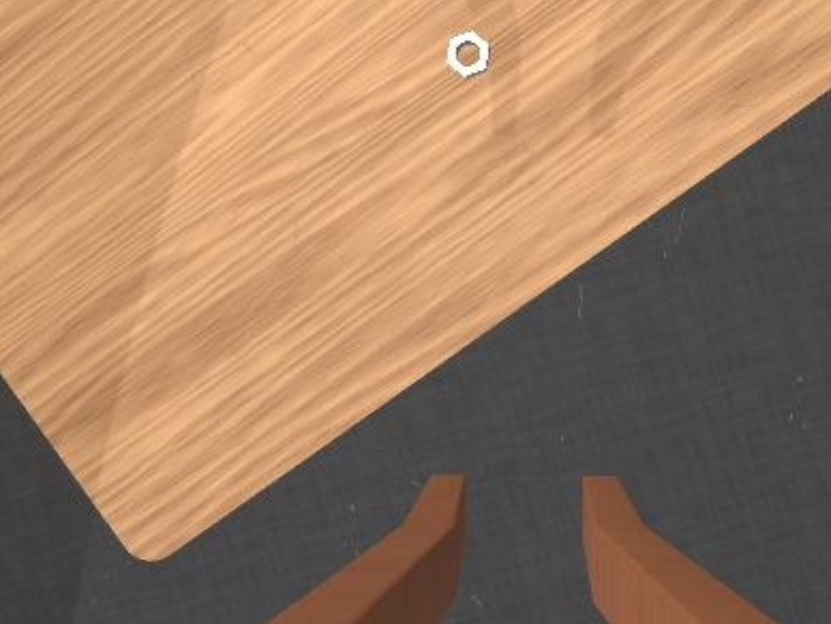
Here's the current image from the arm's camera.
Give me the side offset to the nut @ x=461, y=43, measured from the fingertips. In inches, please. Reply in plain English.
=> Measured sideways from the fingers, the position of the nut @ x=461, y=43 is 0.8 inches to the left.
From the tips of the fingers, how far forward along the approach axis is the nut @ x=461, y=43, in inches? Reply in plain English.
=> The forward offset of the nut @ x=461, y=43 from the gripper's fingertips along the gripper's axis is 3.8 inches.
